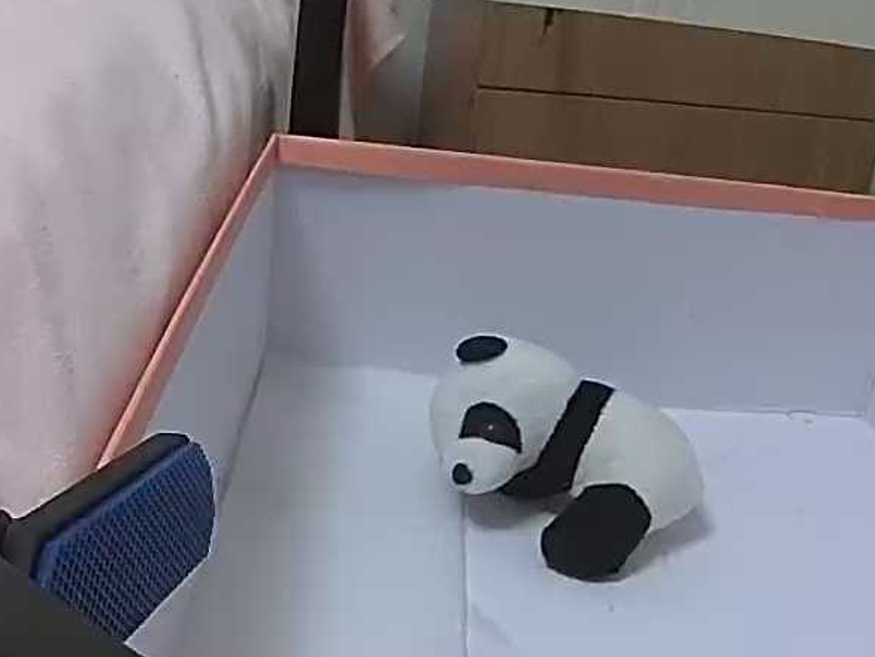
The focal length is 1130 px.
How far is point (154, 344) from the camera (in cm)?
28.0
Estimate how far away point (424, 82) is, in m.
1.07
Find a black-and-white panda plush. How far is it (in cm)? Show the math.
Pixel: (515, 421)
Edges: (455, 360), (653, 529)
Size in pixels = √((653 − 455)² + (529 − 360)²) = 260 px
Physical size ≈ 9.4 cm
Distance from the camera = focal length × physical size / size in pixels = 1130 × 9.4 / 260 = 40.9 cm
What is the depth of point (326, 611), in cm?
34.5
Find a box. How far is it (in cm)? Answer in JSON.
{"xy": [821, 341], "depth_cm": 50.5}
